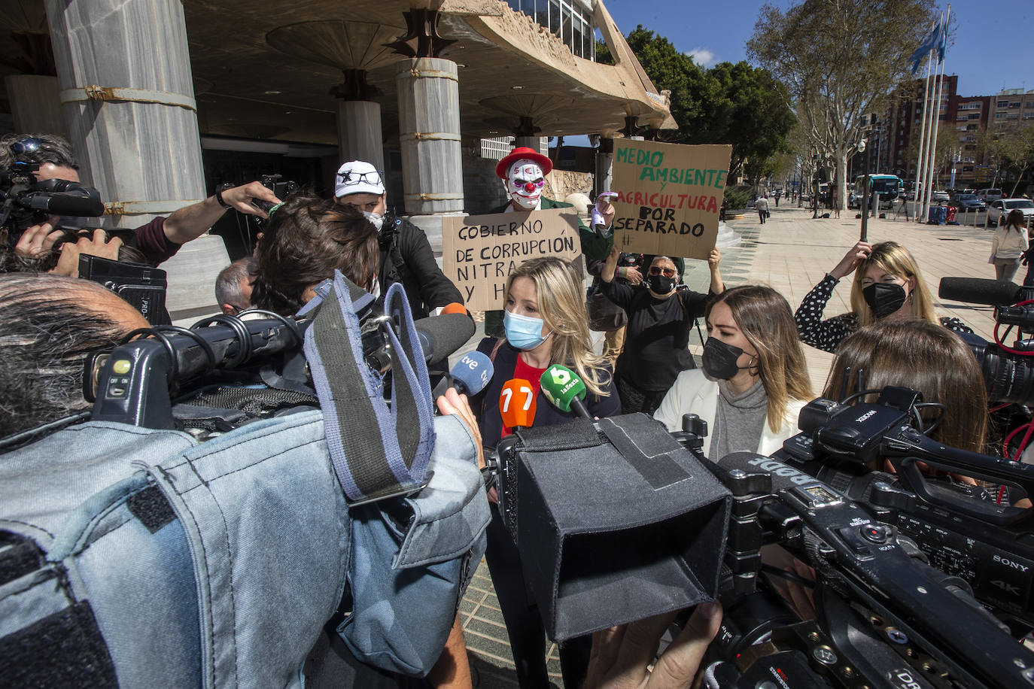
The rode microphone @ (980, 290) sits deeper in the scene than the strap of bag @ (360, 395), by 2.4 feet.
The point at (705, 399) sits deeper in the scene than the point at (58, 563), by 3.2 feet.
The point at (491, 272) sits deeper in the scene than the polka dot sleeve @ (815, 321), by 1.2 feet.
